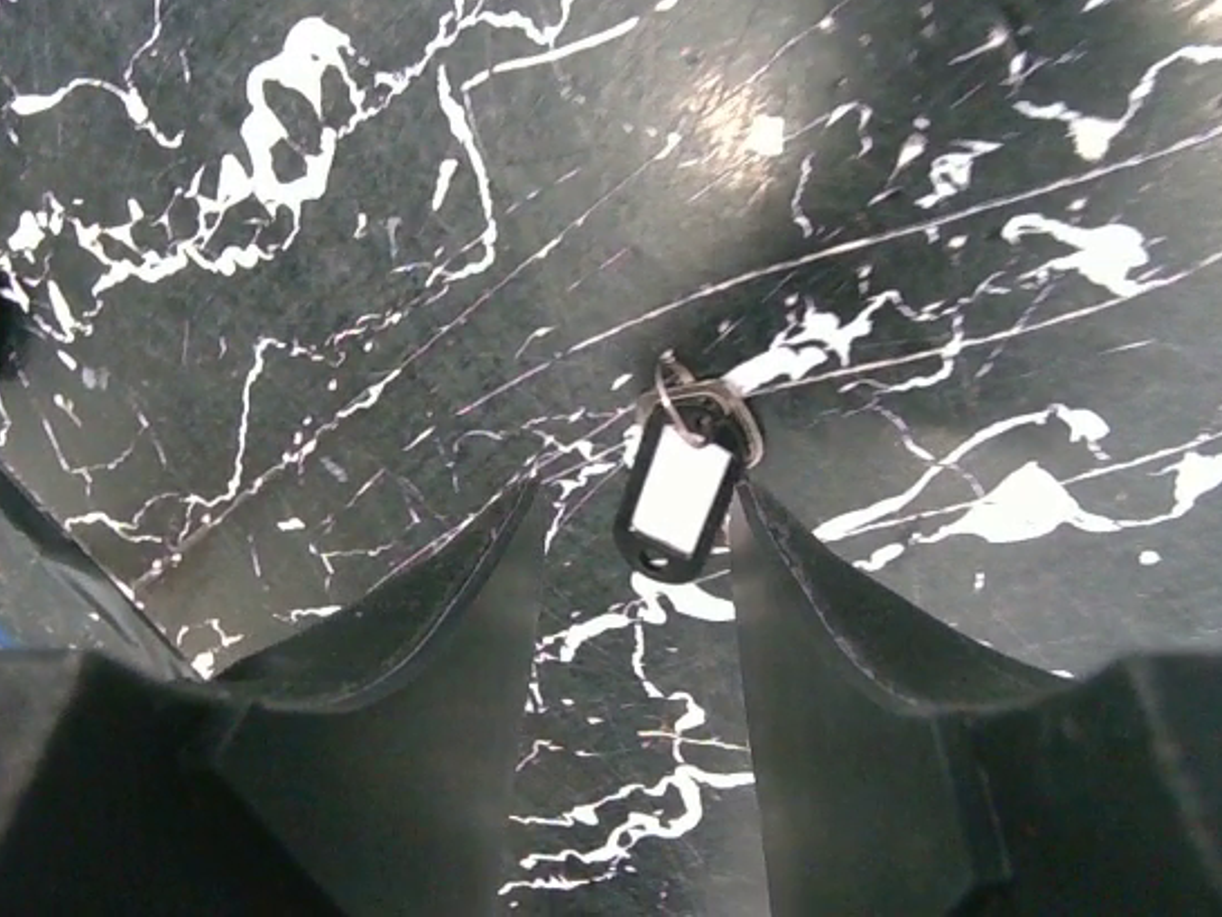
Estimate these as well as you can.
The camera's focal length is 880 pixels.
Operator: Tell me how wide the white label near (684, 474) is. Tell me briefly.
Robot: About 1.4 cm across.
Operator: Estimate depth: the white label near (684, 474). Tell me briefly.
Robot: Looks like 17.8 cm.
